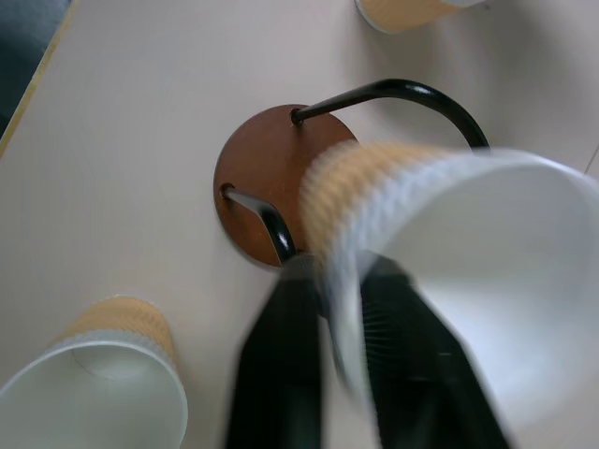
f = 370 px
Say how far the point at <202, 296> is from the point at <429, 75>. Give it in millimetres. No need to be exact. Straight line: 227mm.
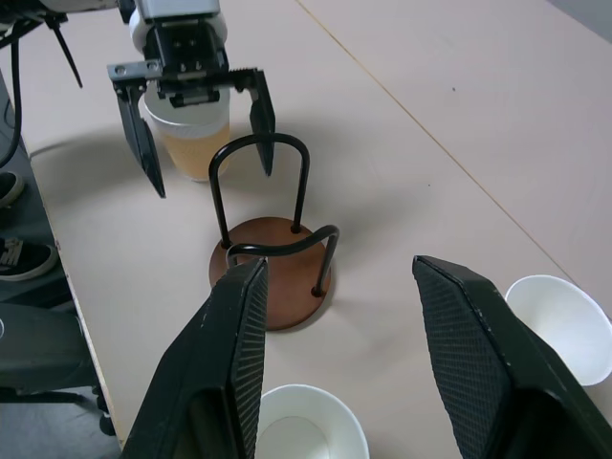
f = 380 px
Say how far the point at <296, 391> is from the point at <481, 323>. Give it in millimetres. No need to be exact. Straight line: 191mm.
